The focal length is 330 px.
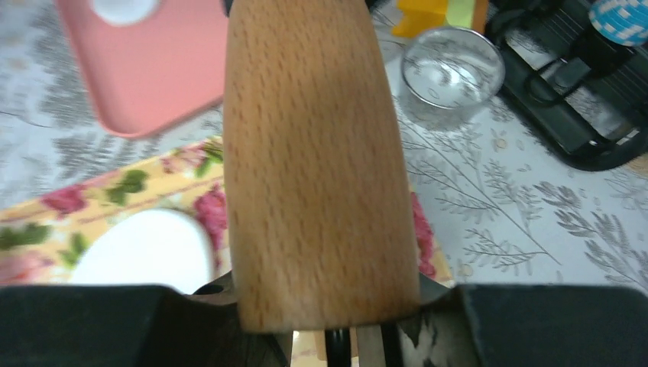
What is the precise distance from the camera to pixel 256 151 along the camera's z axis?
6.9 cm

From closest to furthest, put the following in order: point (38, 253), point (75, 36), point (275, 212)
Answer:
point (275, 212), point (38, 253), point (75, 36)

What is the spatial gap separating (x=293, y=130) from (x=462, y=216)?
19.8cm

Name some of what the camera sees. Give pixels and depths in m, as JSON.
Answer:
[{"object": "wrapper", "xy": [146, 248], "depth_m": 0.231}, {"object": "rolling pin", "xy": [317, 153], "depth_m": 0.067}]

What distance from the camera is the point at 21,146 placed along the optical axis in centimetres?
26.9

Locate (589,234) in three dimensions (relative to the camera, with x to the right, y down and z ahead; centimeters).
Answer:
(18.2, 3.3, 22.6)

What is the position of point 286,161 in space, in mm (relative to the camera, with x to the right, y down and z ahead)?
(-8, -5, 67)

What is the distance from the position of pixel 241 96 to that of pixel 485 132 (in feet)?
0.745

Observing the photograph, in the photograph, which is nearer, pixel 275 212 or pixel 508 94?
pixel 275 212

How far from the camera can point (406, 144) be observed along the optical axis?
0.828 feet

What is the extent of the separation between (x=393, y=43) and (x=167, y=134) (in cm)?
20.1

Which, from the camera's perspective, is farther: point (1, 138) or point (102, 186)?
point (1, 138)

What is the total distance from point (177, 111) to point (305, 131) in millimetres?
235

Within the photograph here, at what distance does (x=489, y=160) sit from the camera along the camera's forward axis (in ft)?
0.803

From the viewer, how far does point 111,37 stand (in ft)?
0.954

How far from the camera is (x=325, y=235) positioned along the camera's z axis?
0.209 ft

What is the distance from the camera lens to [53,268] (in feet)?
0.775

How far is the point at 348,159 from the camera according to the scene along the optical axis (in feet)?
0.224
